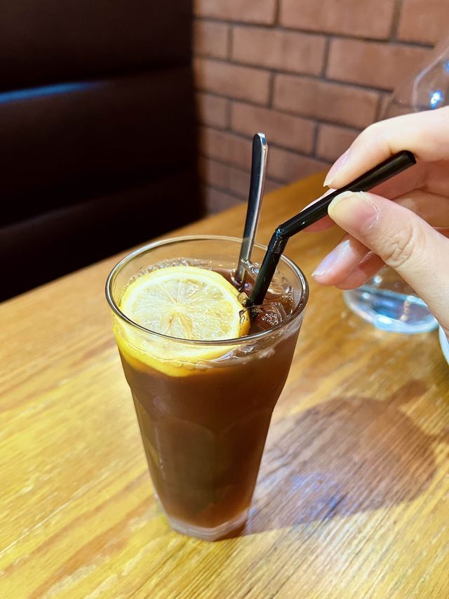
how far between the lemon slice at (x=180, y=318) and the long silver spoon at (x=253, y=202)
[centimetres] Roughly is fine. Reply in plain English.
I get 6 cm.

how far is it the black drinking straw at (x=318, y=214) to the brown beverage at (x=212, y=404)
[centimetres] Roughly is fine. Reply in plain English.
Best guess: 9 cm.

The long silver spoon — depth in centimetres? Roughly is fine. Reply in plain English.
Depth: 37 cm.

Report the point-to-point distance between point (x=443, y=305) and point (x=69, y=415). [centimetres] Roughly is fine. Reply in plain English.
Approximately 21 cm.

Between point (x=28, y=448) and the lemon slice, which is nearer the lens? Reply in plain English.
That would be the lemon slice.

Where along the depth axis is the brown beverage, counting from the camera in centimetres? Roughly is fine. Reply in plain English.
Around 34 cm.

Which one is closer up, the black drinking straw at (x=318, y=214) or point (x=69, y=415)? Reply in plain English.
Looks like the black drinking straw at (x=318, y=214).

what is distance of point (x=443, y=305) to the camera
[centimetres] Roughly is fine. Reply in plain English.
Close to 36 cm.

